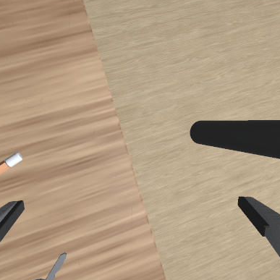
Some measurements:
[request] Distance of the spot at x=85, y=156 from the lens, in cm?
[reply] 22.7 cm, roughly.
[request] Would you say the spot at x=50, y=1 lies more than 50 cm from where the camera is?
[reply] No.
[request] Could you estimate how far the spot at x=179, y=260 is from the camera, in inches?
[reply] 39.2 in from the camera.
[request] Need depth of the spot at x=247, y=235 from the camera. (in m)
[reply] I'd estimate 1.062 m.
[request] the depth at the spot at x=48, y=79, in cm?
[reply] Its depth is about 21.5 cm.
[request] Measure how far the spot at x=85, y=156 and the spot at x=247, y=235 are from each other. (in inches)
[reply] Close to 41.0 in.
